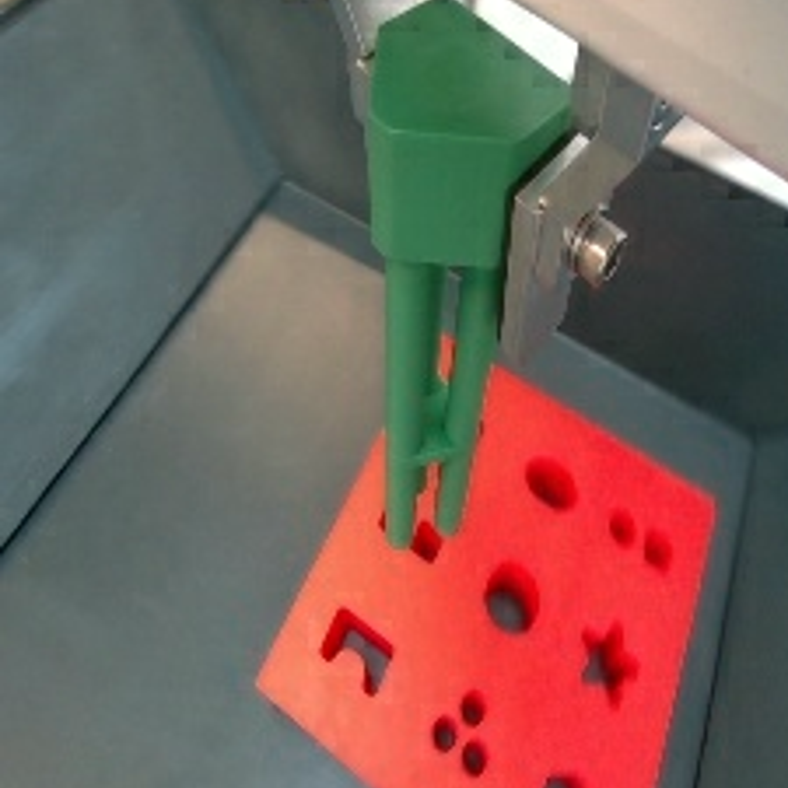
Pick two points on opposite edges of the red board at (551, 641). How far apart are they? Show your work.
Real span ≈ 22.9 cm
Endpoints: (335, 531), (672, 703)
Span in pixels = sqrt((672 - 335)^2 + (703 - 531)^2) = 378 px
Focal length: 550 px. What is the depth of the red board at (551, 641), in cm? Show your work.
Depth = focal length * real span / span in pixels = 550 * 22.9 / 378 = 33.3 cm
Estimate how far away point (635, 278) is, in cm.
44.5
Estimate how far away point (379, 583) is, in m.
0.36
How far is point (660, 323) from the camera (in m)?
0.45
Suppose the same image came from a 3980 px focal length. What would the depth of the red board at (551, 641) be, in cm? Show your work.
Depth = focal length * real span / span in pixels = 3980 * 22.9 / 378 = 241.1 cm
